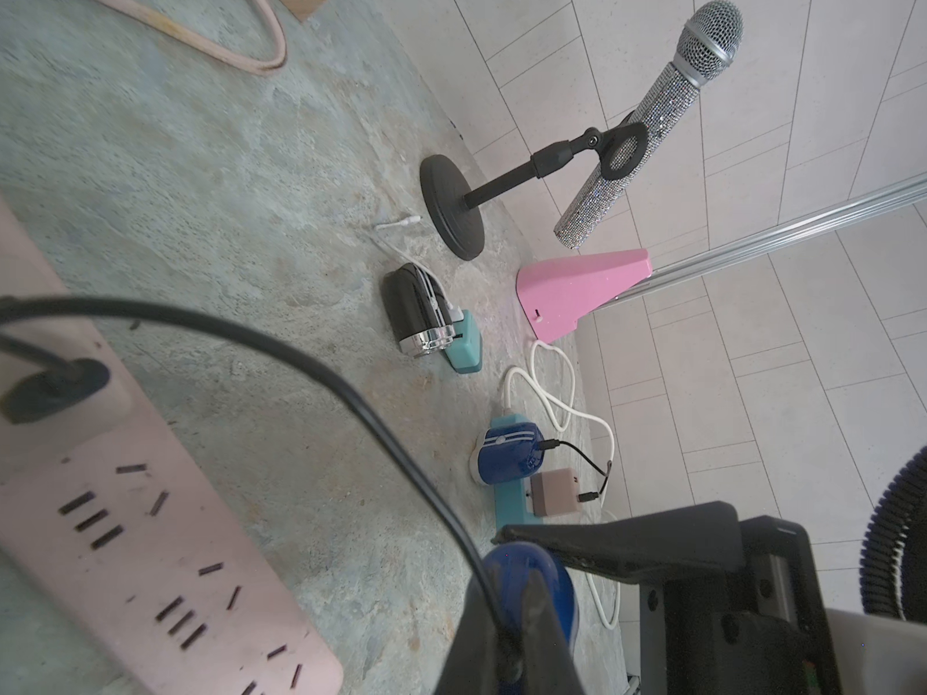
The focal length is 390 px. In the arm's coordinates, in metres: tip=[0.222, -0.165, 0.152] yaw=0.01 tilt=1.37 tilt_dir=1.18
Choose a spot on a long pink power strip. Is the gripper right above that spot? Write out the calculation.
Long pink power strip: pixel (98, 503)
Going straight down, the gripper lands at: (188, 619)
Error right in the picture ≈ -0.044 m
Error up in the picture ≈ 0.027 m
Picture right, in the arm's axes = (cos(yaw), sin(yaw)) = (cos(0.01), sin(0.01)) = (1.000, 0.010)
Picture up, in the arm's axes = (-sin(yaw), cos(yaw)) = (-0.010, 1.000)
Move = error right · picture right + error up · picture up = -0.044 · (1.000, 0.010) + 0.027 · (-0.010, 1.000) = (-0.044, 0.027) m
New position = tip + move = (0.222, -0.165) + (-0.044, 0.027) = (0.178, -0.138) m
Length of the move = √((-0.044)² + 0.027²) = 0.052 m
Lined up (within 0.02 m)? 0.052 ≥ 0.02, so no
